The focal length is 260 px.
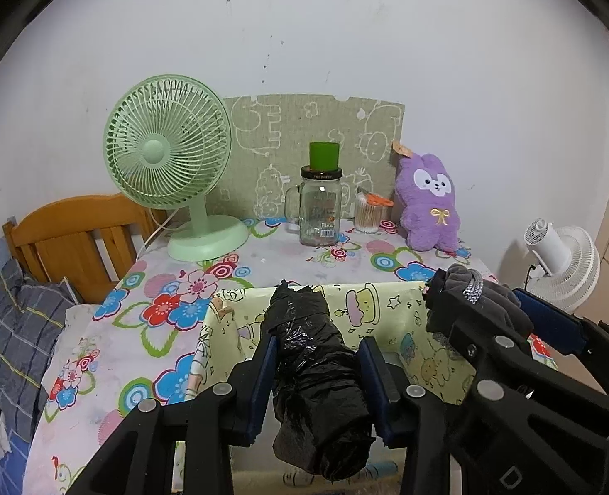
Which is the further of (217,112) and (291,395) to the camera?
(217,112)

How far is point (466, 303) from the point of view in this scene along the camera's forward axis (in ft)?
0.275

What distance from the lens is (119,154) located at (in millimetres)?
295

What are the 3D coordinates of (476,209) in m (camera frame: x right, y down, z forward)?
(0.466, -0.118, 0.580)

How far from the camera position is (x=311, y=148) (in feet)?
1.339

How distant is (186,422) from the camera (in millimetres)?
60

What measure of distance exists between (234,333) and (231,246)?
0.268 m

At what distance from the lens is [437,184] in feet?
1.505

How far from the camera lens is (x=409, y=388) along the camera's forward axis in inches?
2.66

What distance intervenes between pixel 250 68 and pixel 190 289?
447 mm

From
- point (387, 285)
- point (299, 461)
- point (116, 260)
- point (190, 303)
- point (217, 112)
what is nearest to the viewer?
point (299, 461)

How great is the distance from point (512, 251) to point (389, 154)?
55.3 cm

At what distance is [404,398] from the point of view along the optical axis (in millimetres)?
64

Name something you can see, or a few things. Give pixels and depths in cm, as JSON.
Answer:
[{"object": "pale green storage box", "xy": [399, 313], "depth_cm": 22.9}]

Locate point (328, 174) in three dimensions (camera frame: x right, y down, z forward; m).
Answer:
(0.040, -0.121, 0.412)

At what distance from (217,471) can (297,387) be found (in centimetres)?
5.0

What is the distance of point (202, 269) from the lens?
407 mm

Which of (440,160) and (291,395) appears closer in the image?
(291,395)
